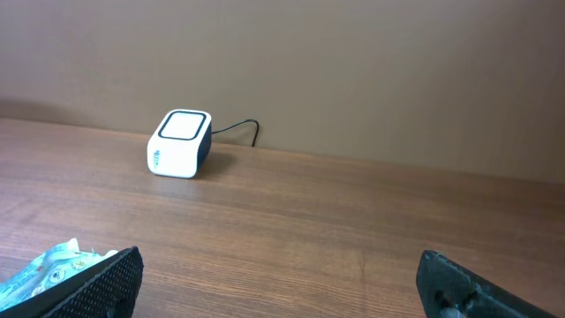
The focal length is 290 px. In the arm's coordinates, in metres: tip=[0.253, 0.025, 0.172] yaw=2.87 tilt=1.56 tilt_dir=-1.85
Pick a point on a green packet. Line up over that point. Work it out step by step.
Green packet: pixel (51, 266)
Going straight down, the gripper lands: below the image
Offset right in the image ≈ -0.206 m
Offset up in the image ≈ 0.127 m
Image right, in the arm's axes = (cos(yaw), sin(yaw)) = (cos(2.87), sin(2.87)) = (-0.963, 0.268)
Image up, in the arm's axes = (-sin(yaw), cos(yaw)) = (-0.268, -0.963)
Move = offset right × image right + offset up × image up = -0.206 × (-0.963, 0.268) + 0.127 × (-0.268, -0.963) = (0.164, -0.178) m
New position = tip + move = (0.253, 0.025) + (0.164, -0.178) = (0.417, -0.153) m
Distance to move = √(0.164² + (-0.178)²) = 0.242 m
Lined up already (within 0.02 m)? 0.242 ≥ 0.02, so no
